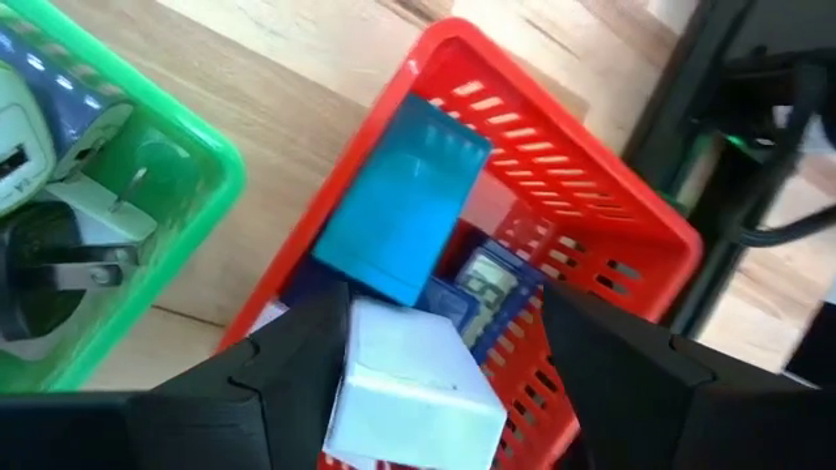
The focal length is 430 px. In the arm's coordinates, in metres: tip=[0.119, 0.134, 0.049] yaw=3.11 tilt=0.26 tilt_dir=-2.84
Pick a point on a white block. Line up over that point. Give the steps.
White block: at (412, 384)
Spot straight below the gripper: (432, 271)
Error right in the picture ~ -0.018 m
Error up in the picture ~ -0.003 m
Picture right, in the arm's axes = (cos(yaw), sin(yaw)) = (cos(3.11), sin(3.11)) = (-1.000, 0.032)
Picture up, in the arm's axes = (-sin(yaw), cos(yaw)) = (-0.032, -1.000)
Move = error right * picture right + error up * picture up = -0.018 * (-1.000, 0.032) + (-0.003) * (-0.032, -1.000) = (0.018, 0.002) m
Goal = tip + move = (0.119, 0.134) + (0.018, 0.002) = (0.137, 0.136) m
Length of the move = sqrt(0.018**2 + 0.002**2) = 0.018 m
Lined up to begin with (within 0.02 m)? 0.018 < 0.02, so yes
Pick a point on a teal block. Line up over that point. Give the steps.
Teal block: at (406, 196)
Spot straight below the gripper: (432, 271)
Error right in the picture ~ -0.006 m
Error up in the picture ~ 0.022 m
Picture right, in the arm's axes = (cos(yaw), sin(yaw)) = (cos(3.11), sin(3.11)) = (-1.000, 0.032)
Picture up, in the arm's axes = (-sin(yaw), cos(yaw)) = (-0.032, -1.000)
Move = error right * picture right + error up * picture up = -0.006 * (-1.000, 0.032) + 0.022 * (-0.032, -1.000) = (0.005, -0.022) m
Goal = tip + move = (0.119, 0.134) + (0.005, -0.022) = (0.124, 0.112) m
Length of the move = sqrt(0.005**2 + (-0.022)**2) = 0.023 m
Lined up to begin with (within 0.02 m)? 0.023 >= 0.02, so no
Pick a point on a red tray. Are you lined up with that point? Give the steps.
Red tray: at (575, 171)
Spot straight below the gripper: (432, 271)
Error right in the picture ~ 0.047 m
Error up in the picture ~ 0.029 m
Picture right, in the arm's axes = (cos(yaw), sin(yaw)) = (cos(3.11), sin(3.11)) = (-1.000, 0.032)
Picture up, in the arm's axes = (-sin(yaw), cos(yaw)) = (-0.032, -1.000)
Move = error right * picture right + error up * picture up = 0.047 * (-1.000, 0.032) + 0.029 * (-0.032, -1.000) = (-0.048, -0.027) m
Goal = tip + move = (0.119, 0.134) + (-0.048, -0.027) = (0.071, 0.107) m
Length of the move = sqrt((-0.048)**2 + (-0.027)**2) = 0.055 m
Lined up (within 0.02 m)? 0.055 >= 0.02, so no
